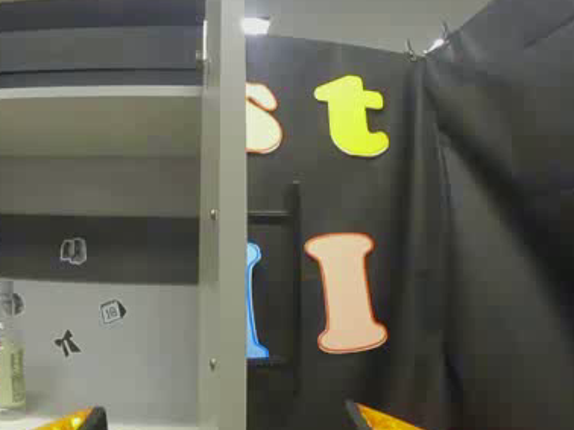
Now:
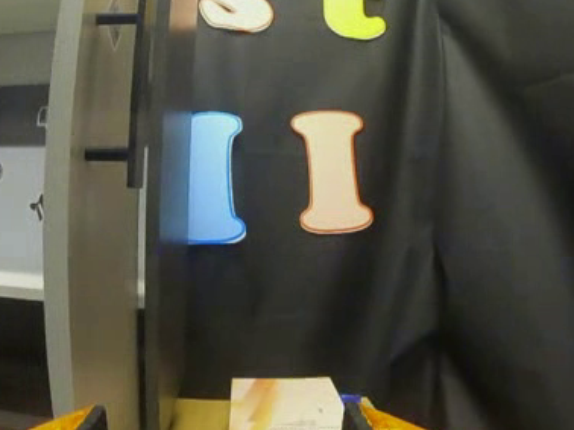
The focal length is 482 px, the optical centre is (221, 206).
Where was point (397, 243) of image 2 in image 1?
[408, 355]
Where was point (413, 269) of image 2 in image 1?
[425, 377]
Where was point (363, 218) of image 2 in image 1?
[378, 335]
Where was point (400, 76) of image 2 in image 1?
[403, 190]
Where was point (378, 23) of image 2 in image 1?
[382, 138]
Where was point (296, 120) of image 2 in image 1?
[311, 244]
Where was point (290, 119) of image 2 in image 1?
[305, 243]
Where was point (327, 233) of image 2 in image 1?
[344, 352]
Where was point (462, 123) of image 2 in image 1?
[467, 235]
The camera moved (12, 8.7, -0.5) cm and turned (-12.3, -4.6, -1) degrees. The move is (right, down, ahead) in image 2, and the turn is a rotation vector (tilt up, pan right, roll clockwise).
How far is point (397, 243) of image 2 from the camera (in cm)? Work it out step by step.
In image 1: (408, 355)
Lens distortion: too large to triangulate
Depth ≈ 107.3 cm
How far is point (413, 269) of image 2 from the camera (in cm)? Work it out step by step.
In image 1: (425, 377)
Lens distortion: too large to triangulate
Depth ≈ 107.0 cm
